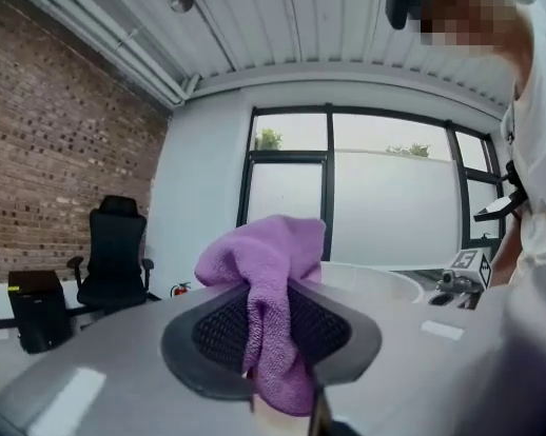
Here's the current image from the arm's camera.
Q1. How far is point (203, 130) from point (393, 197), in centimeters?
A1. Approximately 221.4 centimeters.

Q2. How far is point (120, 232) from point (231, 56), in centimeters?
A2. Approximately 212.9 centimeters.

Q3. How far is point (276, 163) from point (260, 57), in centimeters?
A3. Approximately 125.9 centimeters.

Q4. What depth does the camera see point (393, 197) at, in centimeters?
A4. It's about 142.1 centimeters away.

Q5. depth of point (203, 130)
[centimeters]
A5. Depth: 157.8 centimeters.

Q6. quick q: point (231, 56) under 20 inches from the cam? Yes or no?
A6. No.

